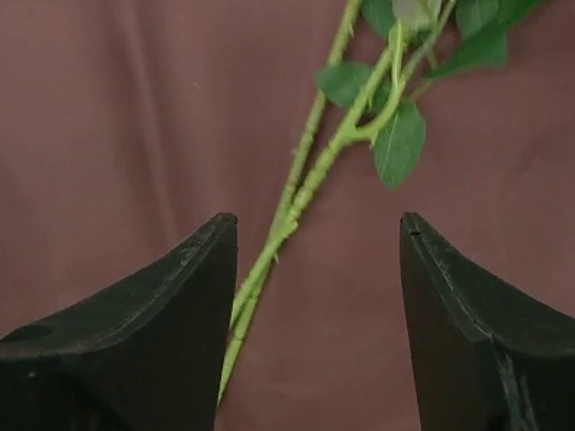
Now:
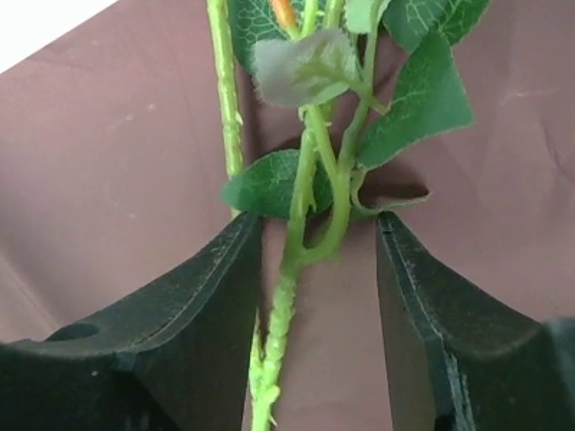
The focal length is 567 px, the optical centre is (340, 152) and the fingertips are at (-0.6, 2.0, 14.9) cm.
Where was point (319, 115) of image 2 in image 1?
[403, 37]
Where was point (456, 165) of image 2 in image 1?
[469, 118]
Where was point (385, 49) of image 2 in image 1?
[448, 34]
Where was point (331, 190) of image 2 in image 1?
[387, 97]
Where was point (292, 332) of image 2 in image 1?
[321, 193]
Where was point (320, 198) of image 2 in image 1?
[376, 104]
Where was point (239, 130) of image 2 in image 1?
[347, 37]
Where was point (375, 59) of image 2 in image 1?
[447, 27]
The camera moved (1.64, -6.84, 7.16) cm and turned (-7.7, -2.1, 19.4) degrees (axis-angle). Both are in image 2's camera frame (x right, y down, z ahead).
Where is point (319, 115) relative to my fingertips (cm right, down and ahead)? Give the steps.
In image 1: (403, 37)
Lens distortion: small
With the camera's turn undone = (403, 37) rotated by (7.7, 2.1, -19.4) degrees = (370, -63)
Shift in y = -63 - 115 = -178 px
Pixels from centre = -63 - 152 = -215 px
Depth = (focal length × move down - pixels from centre × move ahead) / shift = (567 × (-6.84) - (-215) × 7.16) / (-178) = (-3878.28 - (-1539.4)) / (-178) = -2338.88 / (-178) = 13.1 cm
Right of the camera = (x - centre x) × depth / focal length = (319 - 340) × 13.1 / 567 = -0.5 cm
Down from the camera = (y - centre y) × depth / focal length = (115 - 152) × 13.1 / 567 = -0.9 cm
From the fingertips = (right, down, depth) - fingertips = (-0.5, -0.9, 13.1) - (-0.6, 2.0, 14.9) = (0.1, -2.9, -1.8) cm
Between the fingers? no
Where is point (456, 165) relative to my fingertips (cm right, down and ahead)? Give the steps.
In image 1: (469, 118)
Lens distortion: small
With the camera's turn undone = (469, 118) rotated by (7.7, 2.1, -19.4) degrees = (462, -5)
Shift in y = -5 - 165 = -170 px
Pixels from centre = -5 - 152 = -157 px
Depth = (focal length × move down - pixels from centre × move ahead) / shift = (567 × (-6.84) - (-157) × 7.16) / (-170) = (-3878.28 - (-1124.12)) / (-170) = -2754.16 / (-170) = 16.2 cm
Right of the camera = (x - centre x) × depth / focal length = (456 - 340) × 16.2 / 567 = 3.3 cm
Down from the camera = (y - centre y) × depth / focal length = (165 - 152) × 16.2 / 567 = 0.4 cm
From the fingertips = (right, down, depth) - fingertips = (3.3, 0.4, 16.2) - (-0.6, 2.0, 14.9) = (3.9, -1.6, 1.3) cm
Between the fingers? no
